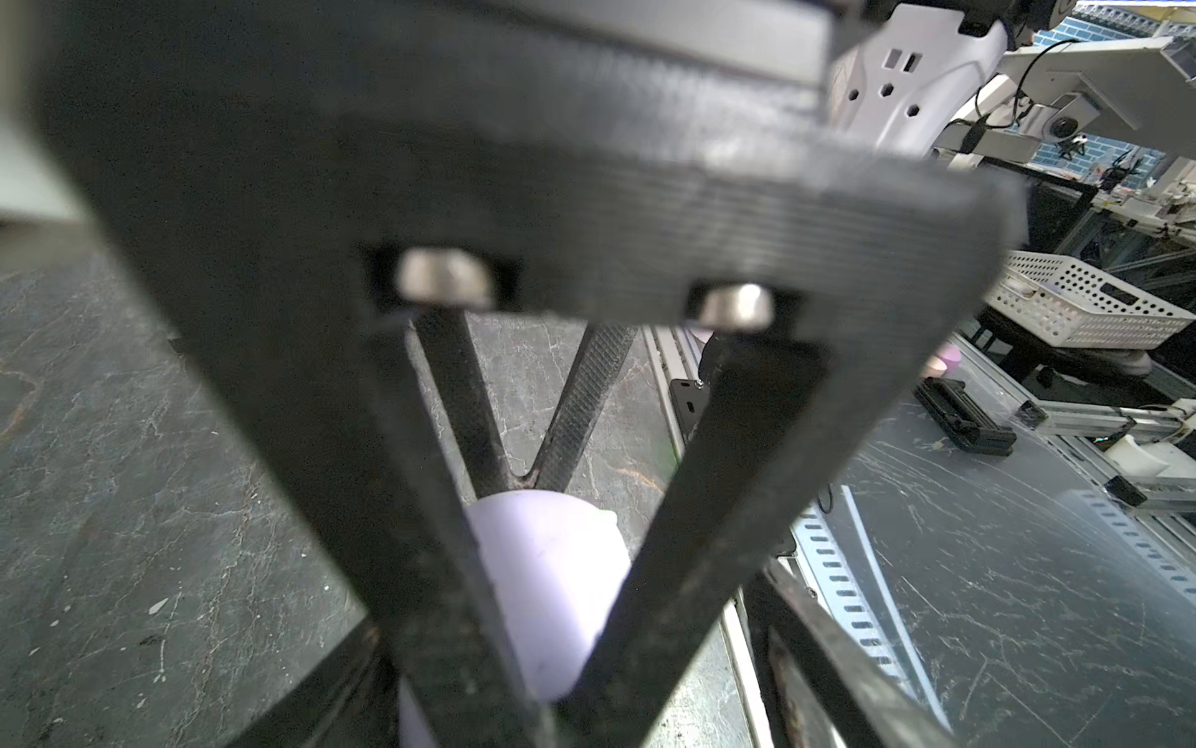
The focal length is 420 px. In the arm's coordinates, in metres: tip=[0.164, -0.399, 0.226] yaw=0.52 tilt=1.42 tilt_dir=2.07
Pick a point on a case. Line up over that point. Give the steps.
Case: pixel (550, 569)
Spot straight below the gripper: (594, 595)
Gap right in the image ≈ -0.011 m
Gap up in the image ≈ -0.004 m
Image right, in the arm's axes = (cos(yaw), sin(yaw)) = (cos(0.52), sin(0.52)) = (0.868, 0.497)
Image up, in the arm's axes = (-sin(yaw), cos(yaw)) = (-0.497, 0.868)
Move = gap right × image right + gap up × image up = -0.011 × (0.868, 0.497) + (-0.004) × (-0.497, 0.868) = (-0.008, -0.009) m
New position = tip + move = (0.164, -0.399) + (-0.008, -0.009) = (0.156, -0.408) m
Length of the move = √((-0.008)² + (-0.009)²) = 0.012 m
Already lined up (within 0.02 m)? 0.012 < 0.02, so yes
